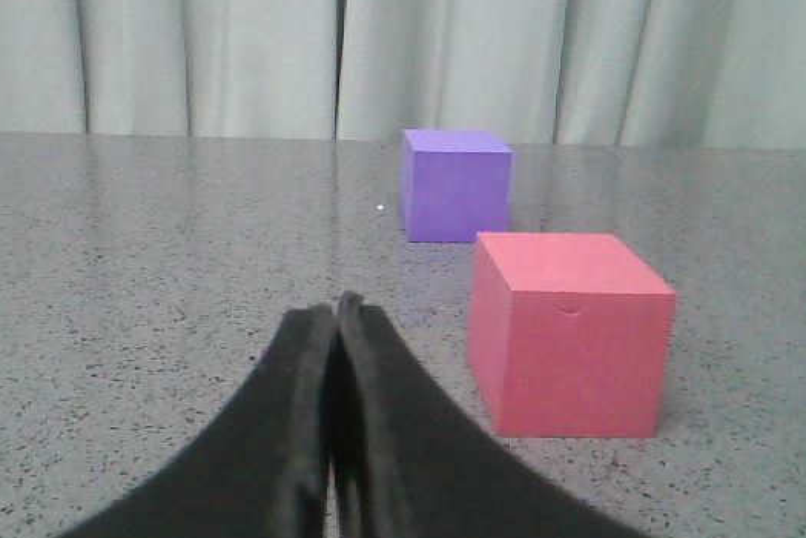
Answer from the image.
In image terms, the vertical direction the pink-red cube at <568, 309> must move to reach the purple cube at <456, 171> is up.
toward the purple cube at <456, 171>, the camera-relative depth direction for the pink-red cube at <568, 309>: farther
